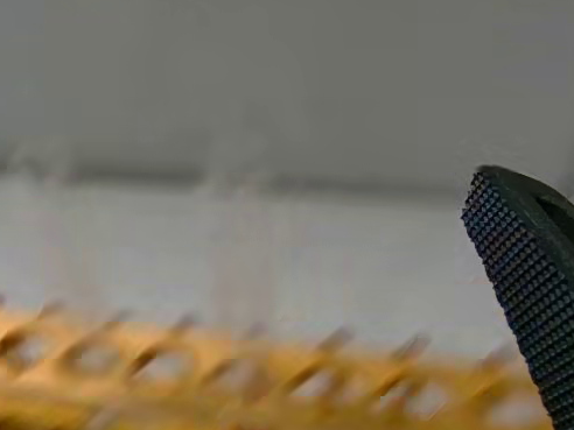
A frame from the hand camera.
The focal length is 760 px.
Q1. From this vantage point, how far off is point x=189, y=29?
A1. Approx. 41.5 cm

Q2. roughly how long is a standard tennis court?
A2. a tennis court is about 23.8 metres long.

Q3. How far apart, point to point, are point x=137, y=407 and the rack near x=188, y=381?
A3. Approx. 2.1 cm

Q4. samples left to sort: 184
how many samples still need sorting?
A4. there are 184 samples left to sort.

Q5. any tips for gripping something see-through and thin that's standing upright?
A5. close the grip slowly and gently, and lift it straight up so it doesn't crack or tip.

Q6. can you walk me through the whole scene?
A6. a blurry yellow-orange strip with a row of holes runs along the bottom, with a pale surface and a grey area behind it. a dark finger with a bumpy textured pad comes in from the right, and there are faint see-through upright shapes on the left and near the middle.

Q7. How much distance separates the camera from point x=13, y=14?
A7. Approx. 41.9 cm

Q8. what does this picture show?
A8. it shows a close-up of a black textured gripper finger near a blurry yellow-orange rack with holes, against a grey and whitish background.

